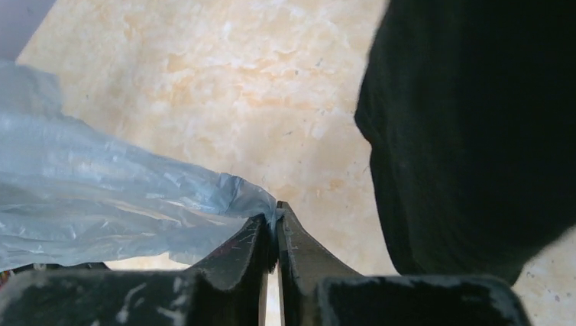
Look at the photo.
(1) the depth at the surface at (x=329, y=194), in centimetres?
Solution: About 30.4 centimetres.
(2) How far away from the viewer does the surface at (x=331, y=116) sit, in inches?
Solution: Maybe 12.8 inches.
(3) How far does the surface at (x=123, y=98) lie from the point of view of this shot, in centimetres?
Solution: The surface at (x=123, y=98) sits about 43.0 centimetres away.
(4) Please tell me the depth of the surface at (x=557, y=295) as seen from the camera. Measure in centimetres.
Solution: Roughly 23.2 centimetres.
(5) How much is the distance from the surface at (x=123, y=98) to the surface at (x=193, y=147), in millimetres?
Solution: The distance is about 143 millimetres.
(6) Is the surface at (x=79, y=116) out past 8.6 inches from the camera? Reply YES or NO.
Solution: YES
